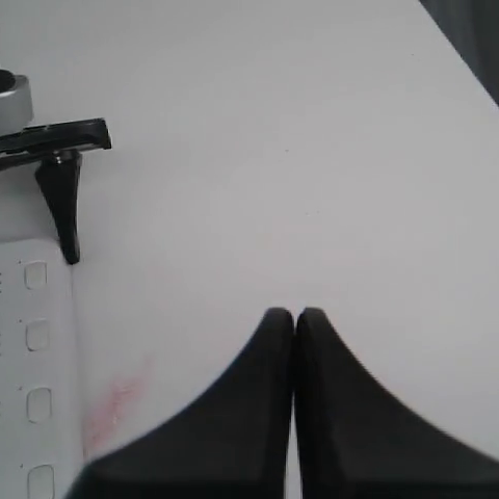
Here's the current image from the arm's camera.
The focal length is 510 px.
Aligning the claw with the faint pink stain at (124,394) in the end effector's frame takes 10.4 centimeters to the left and 14.1 centimeters down.
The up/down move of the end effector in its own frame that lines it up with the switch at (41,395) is 11.9 centimeters down.
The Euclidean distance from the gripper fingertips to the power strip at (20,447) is 23.2 centimeters.
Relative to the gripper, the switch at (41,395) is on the left.
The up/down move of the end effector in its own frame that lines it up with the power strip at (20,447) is 13.5 centimeters down.
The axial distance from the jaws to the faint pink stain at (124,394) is 17.1 centimeters.
